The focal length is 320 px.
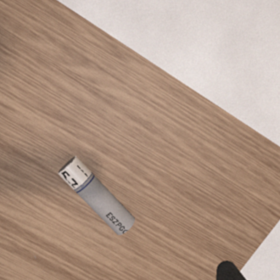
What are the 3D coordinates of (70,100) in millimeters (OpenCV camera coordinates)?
(-50, -28, 227)

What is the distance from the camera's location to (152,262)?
0.843ft

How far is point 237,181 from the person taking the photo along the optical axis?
0.256m

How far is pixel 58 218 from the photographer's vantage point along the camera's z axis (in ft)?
0.784

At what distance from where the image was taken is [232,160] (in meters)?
0.253

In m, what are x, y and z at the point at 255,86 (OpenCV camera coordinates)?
(0.082, -0.038, 0.246)

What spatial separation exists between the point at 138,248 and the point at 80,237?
4.8 cm

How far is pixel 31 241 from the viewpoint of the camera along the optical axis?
0.783 ft

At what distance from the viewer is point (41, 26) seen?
0.708 feet

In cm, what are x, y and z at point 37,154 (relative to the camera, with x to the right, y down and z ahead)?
(-7.6, 1.1, 22.9)

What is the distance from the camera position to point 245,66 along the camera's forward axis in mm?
243

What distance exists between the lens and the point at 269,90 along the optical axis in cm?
24.8

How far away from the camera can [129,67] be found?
9.04 inches
